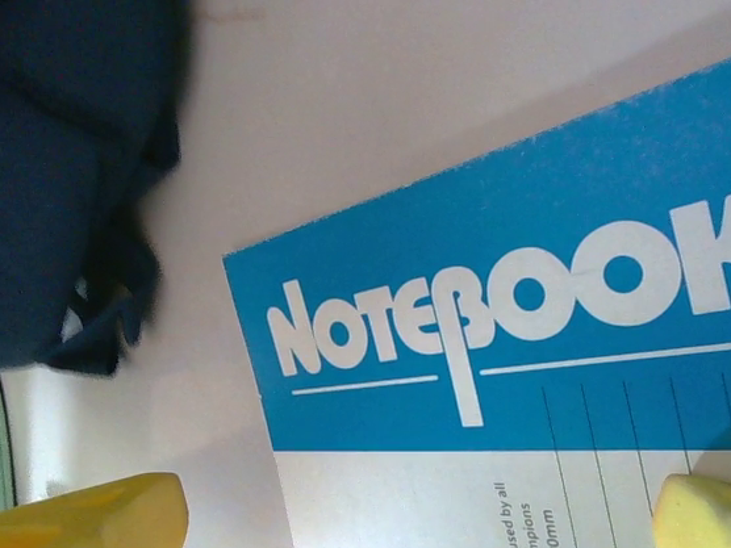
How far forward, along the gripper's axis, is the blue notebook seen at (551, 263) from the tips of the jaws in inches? I'd say 0.9 inches.
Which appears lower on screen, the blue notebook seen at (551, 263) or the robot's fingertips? The robot's fingertips are lower in the picture.
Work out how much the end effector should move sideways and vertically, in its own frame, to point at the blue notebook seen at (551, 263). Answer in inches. Shift 0.9 inches to the right and 1.5 inches up.
